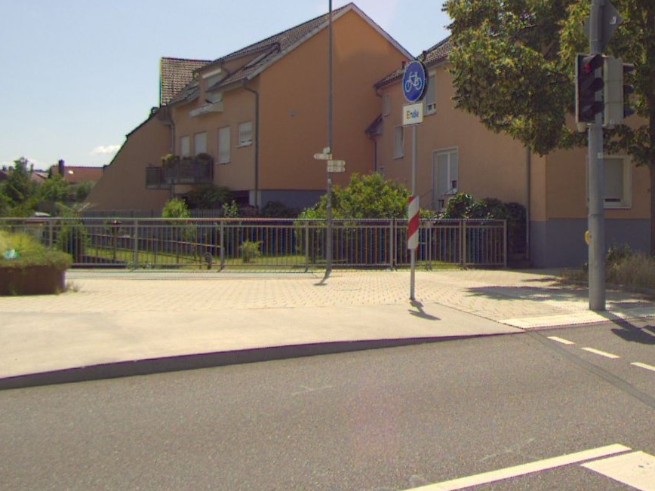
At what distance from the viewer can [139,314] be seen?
8.49 m

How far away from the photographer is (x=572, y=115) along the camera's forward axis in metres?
9.74

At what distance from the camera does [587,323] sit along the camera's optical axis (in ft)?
28.3

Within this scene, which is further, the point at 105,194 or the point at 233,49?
the point at 105,194

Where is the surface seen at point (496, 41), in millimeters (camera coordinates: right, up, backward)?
(3360, 3887, -14347)

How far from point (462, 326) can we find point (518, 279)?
235 inches

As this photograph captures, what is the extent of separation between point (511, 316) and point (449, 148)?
17.4 metres

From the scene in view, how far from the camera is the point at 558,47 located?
12.7m

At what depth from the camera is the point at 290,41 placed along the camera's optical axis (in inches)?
1221

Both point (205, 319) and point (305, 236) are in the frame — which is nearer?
point (205, 319)

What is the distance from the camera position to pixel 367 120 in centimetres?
3201

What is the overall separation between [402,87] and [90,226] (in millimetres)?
33867

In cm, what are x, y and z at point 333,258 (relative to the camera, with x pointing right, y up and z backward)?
(21, -35, -2169)

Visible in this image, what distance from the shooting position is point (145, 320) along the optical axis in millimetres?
8107

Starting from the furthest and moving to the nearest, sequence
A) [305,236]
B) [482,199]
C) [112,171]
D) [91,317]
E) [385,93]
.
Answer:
[112,171] → [385,93] → [305,236] → [482,199] → [91,317]

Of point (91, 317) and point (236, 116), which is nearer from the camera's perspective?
point (91, 317)

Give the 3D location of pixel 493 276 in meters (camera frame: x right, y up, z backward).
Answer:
(3.34, -0.61, -14.77)

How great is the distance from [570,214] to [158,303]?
47.1 ft

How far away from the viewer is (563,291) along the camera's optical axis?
11379mm

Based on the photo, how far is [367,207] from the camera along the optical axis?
2094cm

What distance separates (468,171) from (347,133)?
899 cm

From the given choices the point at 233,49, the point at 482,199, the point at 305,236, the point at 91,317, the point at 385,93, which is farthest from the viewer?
the point at 233,49

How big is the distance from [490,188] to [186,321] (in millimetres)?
16396
